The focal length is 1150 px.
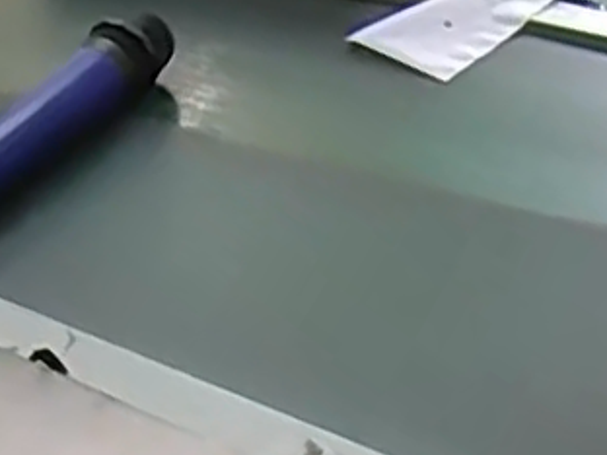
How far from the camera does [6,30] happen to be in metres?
0.923

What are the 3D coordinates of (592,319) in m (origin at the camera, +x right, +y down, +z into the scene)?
(0.178, 0.057, 0.698)

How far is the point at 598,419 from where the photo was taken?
692 mm

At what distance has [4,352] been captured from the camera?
21.21 inches

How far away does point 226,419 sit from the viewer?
0.491 metres

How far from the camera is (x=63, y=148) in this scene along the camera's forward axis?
26.89 inches

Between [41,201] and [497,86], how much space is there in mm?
299

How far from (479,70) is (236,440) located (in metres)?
0.370

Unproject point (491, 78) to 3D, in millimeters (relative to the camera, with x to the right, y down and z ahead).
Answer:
(125, -99, 758)

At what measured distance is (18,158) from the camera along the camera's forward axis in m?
0.660

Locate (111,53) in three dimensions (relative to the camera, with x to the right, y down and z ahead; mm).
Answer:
(-116, -106, 712)

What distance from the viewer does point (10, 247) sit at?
65.0cm

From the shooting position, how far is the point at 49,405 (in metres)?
0.512

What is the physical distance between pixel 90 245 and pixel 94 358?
0.508ft

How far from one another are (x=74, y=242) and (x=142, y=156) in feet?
0.242

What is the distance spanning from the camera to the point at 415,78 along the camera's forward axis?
0.764 m
